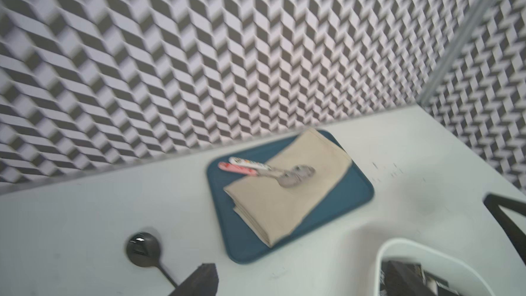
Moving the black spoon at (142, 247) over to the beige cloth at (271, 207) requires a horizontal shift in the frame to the right.
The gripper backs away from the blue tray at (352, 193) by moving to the left.
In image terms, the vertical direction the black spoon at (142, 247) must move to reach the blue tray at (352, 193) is up.
